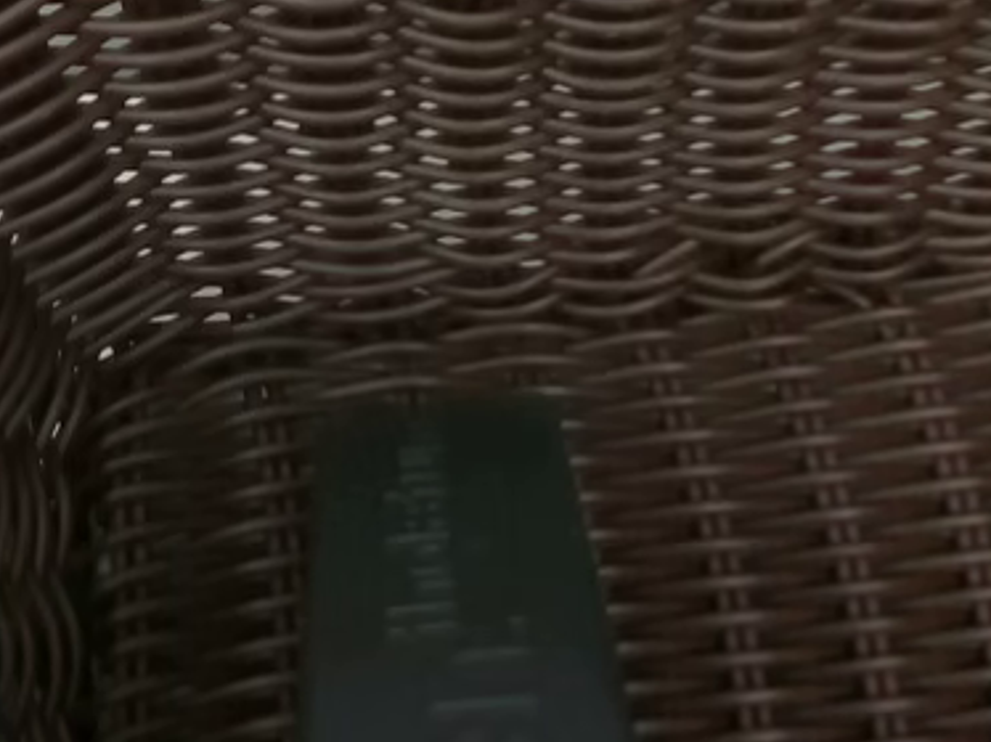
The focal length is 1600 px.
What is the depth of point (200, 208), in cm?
24.7
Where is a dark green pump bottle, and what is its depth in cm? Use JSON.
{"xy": [443, 600], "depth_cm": 17.3}
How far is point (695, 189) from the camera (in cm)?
25.6
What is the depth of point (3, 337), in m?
0.235
